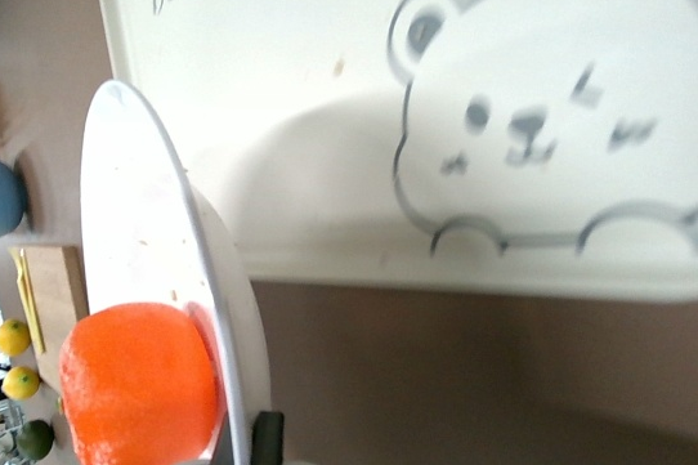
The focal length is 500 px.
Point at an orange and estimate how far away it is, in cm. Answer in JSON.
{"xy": [138, 381], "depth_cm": 19.3}
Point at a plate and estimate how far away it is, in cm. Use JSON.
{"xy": [159, 245], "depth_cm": 25.3}
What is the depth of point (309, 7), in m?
0.228
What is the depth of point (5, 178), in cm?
75.4
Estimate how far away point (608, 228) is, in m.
0.150
